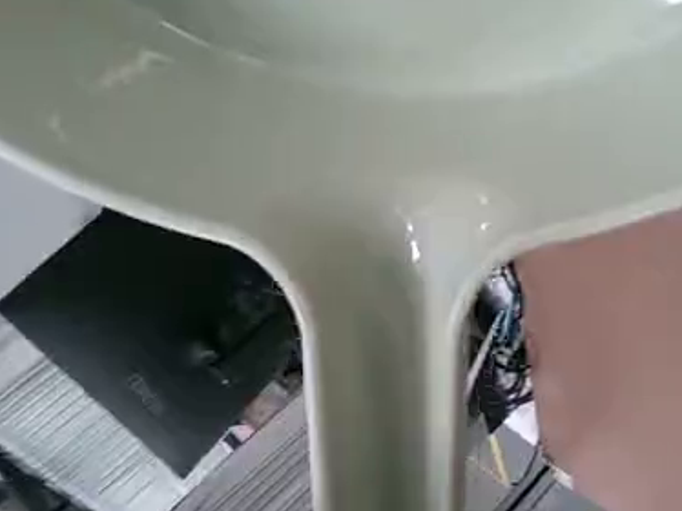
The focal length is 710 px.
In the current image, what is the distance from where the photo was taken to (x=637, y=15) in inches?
5.62

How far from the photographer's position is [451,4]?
15.5 cm

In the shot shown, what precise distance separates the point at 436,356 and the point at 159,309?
778 millimetres

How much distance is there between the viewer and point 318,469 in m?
0.124

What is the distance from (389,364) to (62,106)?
0.248ft

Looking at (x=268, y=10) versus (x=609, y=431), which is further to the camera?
(x=609, y=431)

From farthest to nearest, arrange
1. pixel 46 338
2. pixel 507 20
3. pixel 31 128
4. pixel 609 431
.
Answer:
pixel 609 431 → pixel 46 338 → pixel 507 20 → pixel 31 128

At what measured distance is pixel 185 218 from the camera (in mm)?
124

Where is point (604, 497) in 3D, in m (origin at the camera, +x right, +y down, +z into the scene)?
(0.435, 0.400, 1.100)

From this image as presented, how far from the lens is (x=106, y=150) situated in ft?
0.438

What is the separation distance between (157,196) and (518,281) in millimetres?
765

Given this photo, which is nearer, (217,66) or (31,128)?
(31,128)

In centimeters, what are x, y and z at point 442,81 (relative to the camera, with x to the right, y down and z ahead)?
(2.3, -3.8, 15.8)

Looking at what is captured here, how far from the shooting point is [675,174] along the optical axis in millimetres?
110

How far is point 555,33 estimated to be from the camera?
15.0 centimetres

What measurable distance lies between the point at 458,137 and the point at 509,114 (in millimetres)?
12

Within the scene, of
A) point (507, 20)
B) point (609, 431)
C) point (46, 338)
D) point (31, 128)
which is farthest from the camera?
point (609, 431)

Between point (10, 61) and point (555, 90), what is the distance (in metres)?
0.104

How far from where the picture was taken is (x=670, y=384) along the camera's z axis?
2.391 ft

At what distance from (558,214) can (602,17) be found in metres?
0.055

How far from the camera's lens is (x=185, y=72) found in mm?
161

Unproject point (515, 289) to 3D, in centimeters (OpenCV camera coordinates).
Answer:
(21.8, 4.2, 86.8)

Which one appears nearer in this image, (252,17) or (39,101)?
(39,101)
